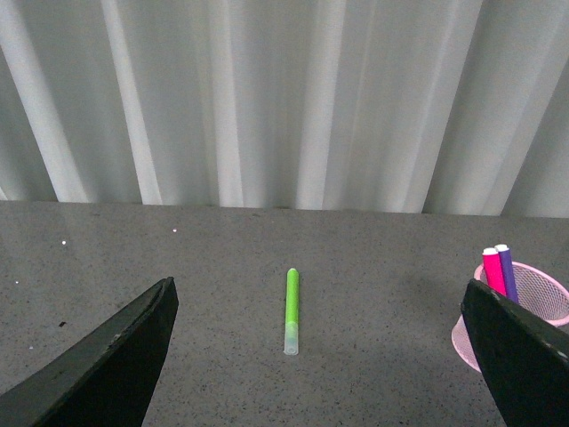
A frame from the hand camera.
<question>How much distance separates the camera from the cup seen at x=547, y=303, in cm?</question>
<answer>37.5 centimetres.</answer>
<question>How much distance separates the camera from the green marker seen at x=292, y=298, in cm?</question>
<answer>45.8 centimetres.</answer>
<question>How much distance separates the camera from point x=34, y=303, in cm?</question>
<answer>45.0 centimetres.</answer>
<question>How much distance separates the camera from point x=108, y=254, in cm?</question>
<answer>53.7 centimetres.</answer>
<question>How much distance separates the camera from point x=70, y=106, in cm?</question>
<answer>58.1 centimetres.</answer>
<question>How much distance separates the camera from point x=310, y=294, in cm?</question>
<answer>48.0 centimetres.</answer>
